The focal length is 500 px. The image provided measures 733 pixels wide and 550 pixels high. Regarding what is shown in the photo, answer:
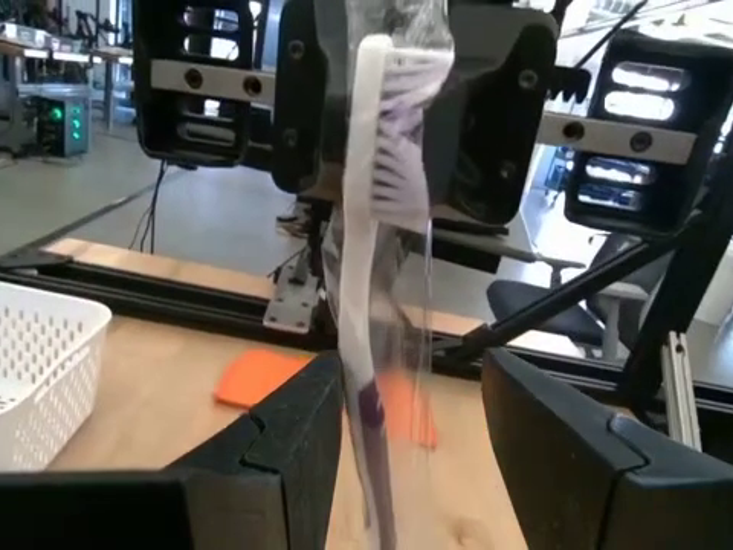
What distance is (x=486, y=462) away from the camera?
43.2 cm

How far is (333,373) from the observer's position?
92 millimetres

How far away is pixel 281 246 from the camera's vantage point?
10.861 ft

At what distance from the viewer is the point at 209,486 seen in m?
0.039

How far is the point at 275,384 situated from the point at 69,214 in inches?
124.85

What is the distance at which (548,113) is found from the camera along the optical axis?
0.494 ft

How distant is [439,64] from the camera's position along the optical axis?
0.087 meters

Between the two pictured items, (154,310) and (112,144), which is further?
(112,144)

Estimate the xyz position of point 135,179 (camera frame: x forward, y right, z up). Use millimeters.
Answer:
(3999, -1881, 775)

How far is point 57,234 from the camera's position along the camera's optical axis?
8.952 feet

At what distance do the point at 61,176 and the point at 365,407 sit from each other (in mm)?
4324

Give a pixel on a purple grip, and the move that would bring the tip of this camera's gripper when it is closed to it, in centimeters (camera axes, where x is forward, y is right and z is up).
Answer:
[358,291], offset (-1.5, -1.1, 1.7)

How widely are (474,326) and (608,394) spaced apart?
192 millimetres

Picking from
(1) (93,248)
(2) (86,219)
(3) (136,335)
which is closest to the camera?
(3) (136,335)

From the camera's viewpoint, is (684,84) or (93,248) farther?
(93,248)

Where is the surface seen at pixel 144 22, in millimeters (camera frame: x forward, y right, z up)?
(157, -71, 81)

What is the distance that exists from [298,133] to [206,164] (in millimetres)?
42

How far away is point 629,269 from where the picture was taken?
0.515 meters
